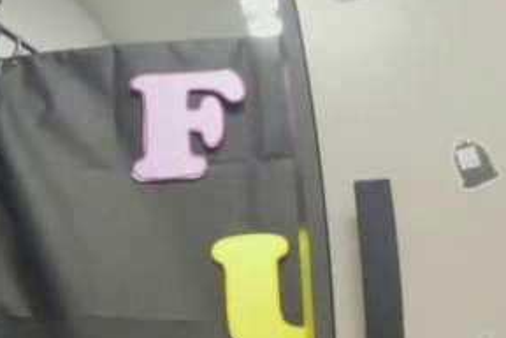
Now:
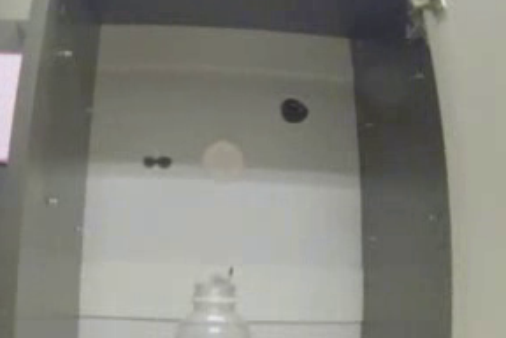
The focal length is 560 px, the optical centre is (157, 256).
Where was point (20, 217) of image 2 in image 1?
[327, 218]
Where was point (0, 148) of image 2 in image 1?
[180, 166]
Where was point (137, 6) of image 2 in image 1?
hidden
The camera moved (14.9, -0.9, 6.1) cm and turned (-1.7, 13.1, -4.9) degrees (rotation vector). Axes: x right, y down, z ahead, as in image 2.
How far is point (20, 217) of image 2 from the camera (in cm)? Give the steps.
Match in image 1: (327, 218)
Lens distortion: too large to triangulate
Estimated depth ~ 43.2 cm
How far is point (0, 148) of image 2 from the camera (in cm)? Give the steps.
Match in image 1: (180, 166)
Lens distortion: too large to triangulate
Estimated depth ~ 129.8 cm
